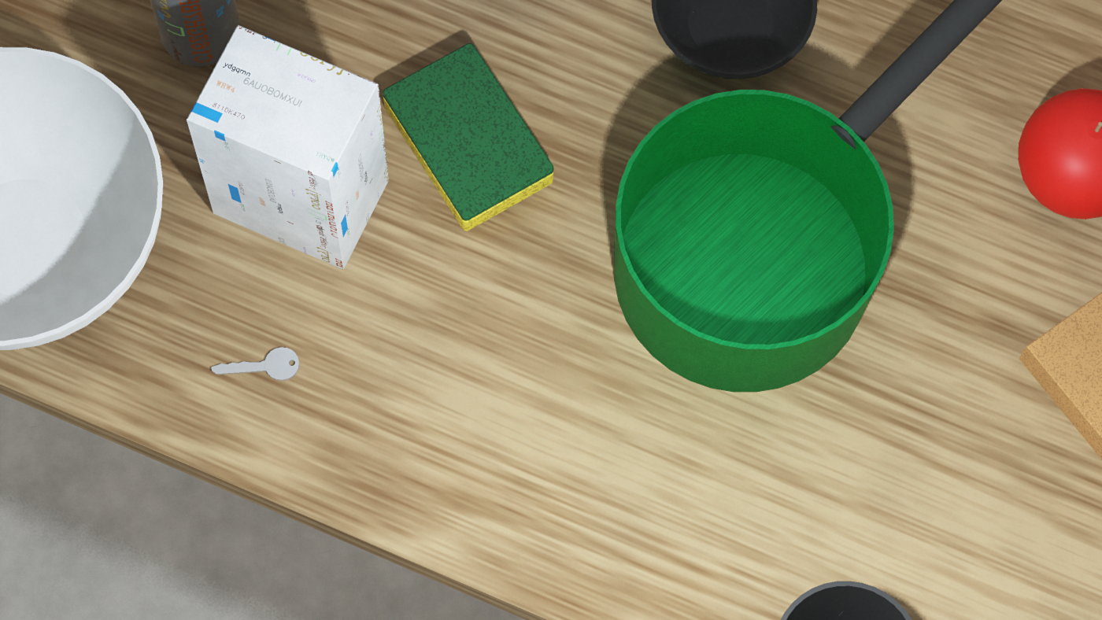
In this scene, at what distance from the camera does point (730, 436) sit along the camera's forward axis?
1.656 metres

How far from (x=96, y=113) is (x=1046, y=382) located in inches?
24.65

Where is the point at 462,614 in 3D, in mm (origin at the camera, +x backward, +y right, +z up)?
(-2558, -86, -297)

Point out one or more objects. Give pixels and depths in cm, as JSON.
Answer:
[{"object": "key", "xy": [271, 365], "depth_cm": 166.3}, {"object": "pot", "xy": [763, 224], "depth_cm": 169.9}]

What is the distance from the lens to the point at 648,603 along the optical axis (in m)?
1.620

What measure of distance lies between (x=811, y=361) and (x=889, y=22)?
26.1 centimetres

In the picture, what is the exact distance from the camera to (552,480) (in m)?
1.645

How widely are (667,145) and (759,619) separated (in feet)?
0.992

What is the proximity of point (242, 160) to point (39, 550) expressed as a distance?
43.06 inches

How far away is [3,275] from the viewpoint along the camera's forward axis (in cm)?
167.8

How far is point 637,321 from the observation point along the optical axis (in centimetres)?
164.4

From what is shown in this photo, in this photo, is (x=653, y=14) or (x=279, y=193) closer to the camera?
(x=279, y=193)

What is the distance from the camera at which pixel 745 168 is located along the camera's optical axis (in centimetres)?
171.1

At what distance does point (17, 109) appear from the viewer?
1.687 metres

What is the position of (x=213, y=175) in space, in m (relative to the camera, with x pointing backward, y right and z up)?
(-1.627, -0.209, 0.083)

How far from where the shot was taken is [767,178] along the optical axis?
5.608 ft

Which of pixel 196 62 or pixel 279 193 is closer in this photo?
pixel 279 193
